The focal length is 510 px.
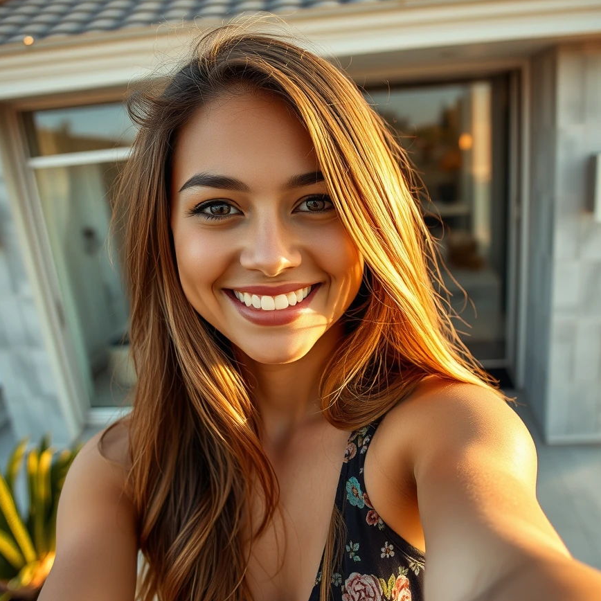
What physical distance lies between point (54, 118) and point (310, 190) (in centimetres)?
387

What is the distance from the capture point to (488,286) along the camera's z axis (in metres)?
4.48

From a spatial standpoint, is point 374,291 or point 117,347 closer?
point 374,291

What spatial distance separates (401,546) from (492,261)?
3.84 m

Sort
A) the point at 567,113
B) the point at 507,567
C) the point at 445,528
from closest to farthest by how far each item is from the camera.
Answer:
the point at 507,567 → the point at 445,528 → the point at 567,113

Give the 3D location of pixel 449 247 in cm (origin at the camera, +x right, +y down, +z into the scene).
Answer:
(135, -48, 452)

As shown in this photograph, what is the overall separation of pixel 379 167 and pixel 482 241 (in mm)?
3724

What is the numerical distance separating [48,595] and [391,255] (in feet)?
2.98

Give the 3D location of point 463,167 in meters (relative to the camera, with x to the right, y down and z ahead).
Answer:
(1.41, -1.15, 4.30)

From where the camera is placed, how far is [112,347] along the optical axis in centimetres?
467

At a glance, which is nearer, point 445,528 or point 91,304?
point 445,528

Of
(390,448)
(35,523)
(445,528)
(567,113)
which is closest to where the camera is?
(445,528)

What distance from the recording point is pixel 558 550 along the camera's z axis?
0.59 metres

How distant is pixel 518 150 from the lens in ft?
13.1

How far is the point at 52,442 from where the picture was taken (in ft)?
14.5

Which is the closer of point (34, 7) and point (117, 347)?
point (34, 7)

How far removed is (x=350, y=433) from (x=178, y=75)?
86cm

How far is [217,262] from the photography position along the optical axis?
3.27 ft

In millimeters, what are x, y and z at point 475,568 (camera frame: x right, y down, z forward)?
(217, 333, 628)

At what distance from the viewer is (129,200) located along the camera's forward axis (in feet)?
3.66

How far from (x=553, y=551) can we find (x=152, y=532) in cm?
92

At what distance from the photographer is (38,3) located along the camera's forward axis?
3683 millimetres

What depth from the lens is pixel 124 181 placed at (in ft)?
4.02
